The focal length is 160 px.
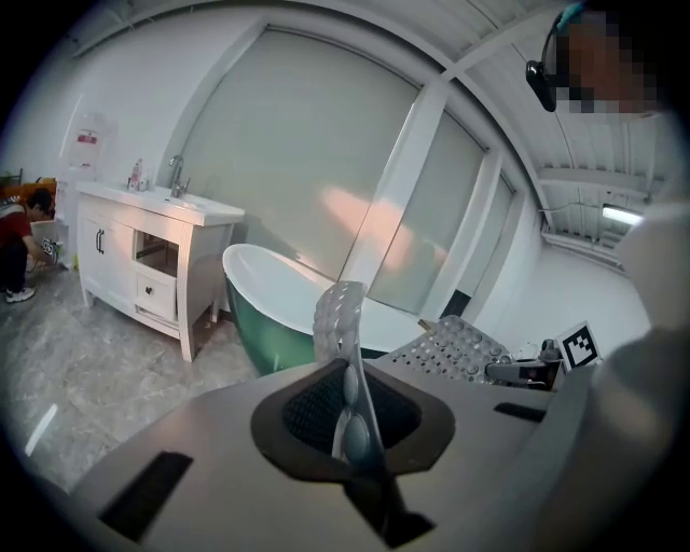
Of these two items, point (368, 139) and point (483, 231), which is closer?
point (368, 139)

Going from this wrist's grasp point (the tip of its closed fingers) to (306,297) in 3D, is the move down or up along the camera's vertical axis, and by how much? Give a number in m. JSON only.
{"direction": "down", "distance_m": 0.075}

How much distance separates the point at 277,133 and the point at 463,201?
1806 mm

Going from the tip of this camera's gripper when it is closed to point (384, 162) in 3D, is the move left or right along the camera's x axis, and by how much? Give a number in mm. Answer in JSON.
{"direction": "right", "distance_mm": 308}

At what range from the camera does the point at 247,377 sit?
757mm

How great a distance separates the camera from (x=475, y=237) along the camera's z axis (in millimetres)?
1345

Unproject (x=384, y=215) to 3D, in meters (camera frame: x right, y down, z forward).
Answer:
(0.290, -0.456, 1.128)

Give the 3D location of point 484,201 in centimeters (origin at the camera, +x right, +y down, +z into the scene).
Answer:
(143.3, -78.4, 127.0)

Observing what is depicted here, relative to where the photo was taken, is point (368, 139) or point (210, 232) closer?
point (210, 232)

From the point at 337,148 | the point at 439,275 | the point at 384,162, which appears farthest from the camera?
the point at 439,275

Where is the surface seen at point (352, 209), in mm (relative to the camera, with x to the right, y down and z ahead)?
(57, -522, 1196)

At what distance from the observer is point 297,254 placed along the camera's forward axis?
1.21 m

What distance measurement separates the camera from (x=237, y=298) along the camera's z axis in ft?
1.42

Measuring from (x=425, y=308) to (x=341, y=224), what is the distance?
1235 mm

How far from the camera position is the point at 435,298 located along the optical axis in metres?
1.57

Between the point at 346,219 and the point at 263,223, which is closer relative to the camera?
the point at 263,223

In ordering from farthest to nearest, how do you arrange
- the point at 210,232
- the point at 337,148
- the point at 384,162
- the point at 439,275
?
the point at 439,275 → the point at 384,162 → the point at 337,148 → the point at 210,232

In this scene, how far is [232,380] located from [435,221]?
6.485ft

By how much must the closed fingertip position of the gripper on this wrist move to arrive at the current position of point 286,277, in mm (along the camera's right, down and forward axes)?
(-368, -52, 862)

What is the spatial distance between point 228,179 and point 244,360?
1.24m

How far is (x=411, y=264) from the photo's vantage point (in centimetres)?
149.7

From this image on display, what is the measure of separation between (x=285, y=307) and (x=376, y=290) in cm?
87.3

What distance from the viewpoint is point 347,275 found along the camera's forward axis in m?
1.25

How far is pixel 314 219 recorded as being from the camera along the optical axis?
115.7 cm

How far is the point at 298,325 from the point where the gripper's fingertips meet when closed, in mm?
381

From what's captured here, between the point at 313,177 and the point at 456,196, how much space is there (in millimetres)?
1404

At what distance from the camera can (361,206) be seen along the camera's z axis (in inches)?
47.31
